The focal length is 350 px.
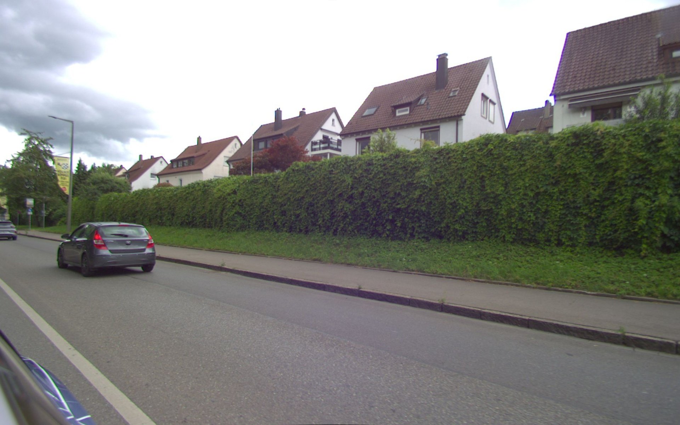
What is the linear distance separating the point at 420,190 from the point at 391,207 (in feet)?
4.49

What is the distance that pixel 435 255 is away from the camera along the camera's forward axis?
1022cm

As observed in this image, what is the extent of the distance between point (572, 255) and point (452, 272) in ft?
9.10

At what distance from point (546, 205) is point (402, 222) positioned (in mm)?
4207

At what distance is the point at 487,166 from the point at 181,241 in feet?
51.5

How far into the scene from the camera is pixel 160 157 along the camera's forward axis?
6183 cm

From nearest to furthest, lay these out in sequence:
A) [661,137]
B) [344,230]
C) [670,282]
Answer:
1. [670,282]
2. [661,137]
3. [344,230]

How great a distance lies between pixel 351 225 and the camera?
13484mm

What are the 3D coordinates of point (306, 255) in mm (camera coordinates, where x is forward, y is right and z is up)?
(12643, -1024, -1556)

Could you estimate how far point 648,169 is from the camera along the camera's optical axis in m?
7.94

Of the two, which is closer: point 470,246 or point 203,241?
point 470,246

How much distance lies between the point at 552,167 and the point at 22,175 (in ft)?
206

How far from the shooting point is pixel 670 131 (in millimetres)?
7750

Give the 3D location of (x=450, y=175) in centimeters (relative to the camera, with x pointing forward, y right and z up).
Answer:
(1096, 359, 107)

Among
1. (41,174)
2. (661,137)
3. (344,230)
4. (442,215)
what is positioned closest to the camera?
(661,137)

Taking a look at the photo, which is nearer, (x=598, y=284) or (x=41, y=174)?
(x=598, y=284)

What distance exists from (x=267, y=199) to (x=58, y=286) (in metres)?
9.93

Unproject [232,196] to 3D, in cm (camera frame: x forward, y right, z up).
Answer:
(1855, -535, 76)

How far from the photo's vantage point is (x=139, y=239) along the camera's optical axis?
925 cm

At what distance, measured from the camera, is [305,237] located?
1498 centimetres

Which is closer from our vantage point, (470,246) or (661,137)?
(661,137)

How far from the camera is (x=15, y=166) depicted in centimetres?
4965

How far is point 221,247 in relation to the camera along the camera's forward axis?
16208mm
